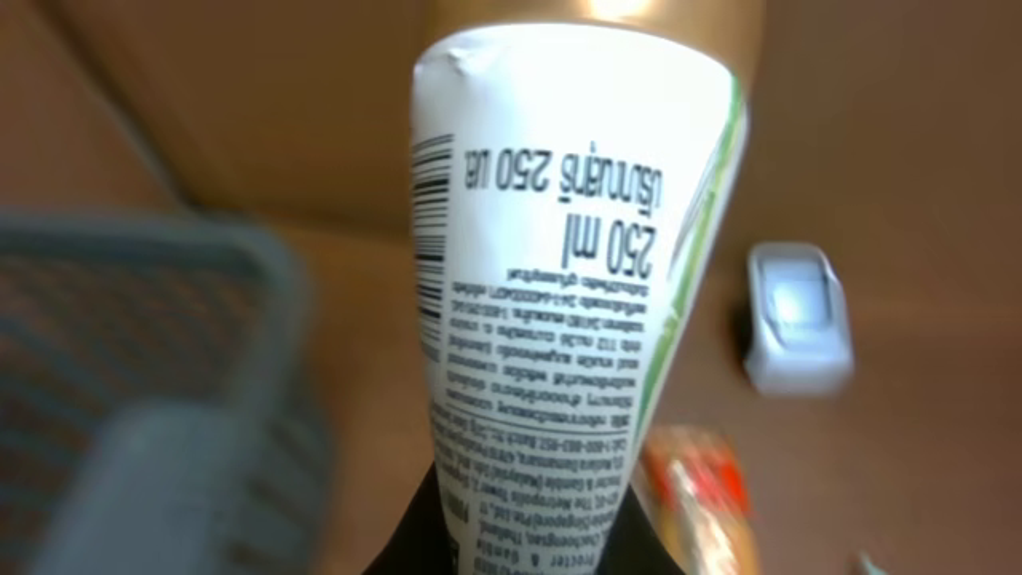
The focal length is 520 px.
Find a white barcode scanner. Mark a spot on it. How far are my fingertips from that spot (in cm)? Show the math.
Where the fingertips would meet: at (507, 473), depth ≈ 9.5 cm
White barcode scanner: at (800, 361), depth ≈ 52.8 cm
Ahead = object depth − fingertip depth = 52.8 − 9.5 = 43.3 cm
Right of the fingertips ≈ 29.6 cm
Down from the fingertips ≈ 4.0 cm
Straight-line distance = √(ahead² + right² + down²) = √(43.3² + 29.6² + 4.0²) = 52.6 cm
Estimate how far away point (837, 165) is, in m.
0.521
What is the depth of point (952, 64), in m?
0.426
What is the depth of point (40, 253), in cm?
36.3
